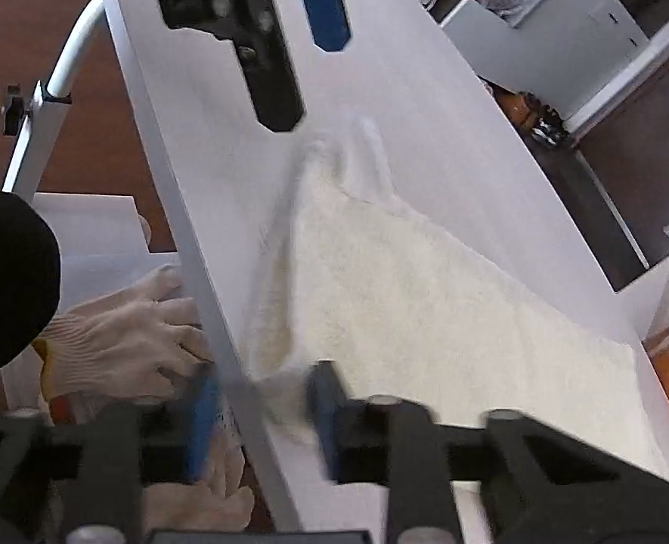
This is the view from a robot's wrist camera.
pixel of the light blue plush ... no light blue plush in this image
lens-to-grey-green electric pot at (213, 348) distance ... not in frame
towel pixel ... (410, 309)
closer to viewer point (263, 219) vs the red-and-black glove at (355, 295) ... red-and-black glove not visible
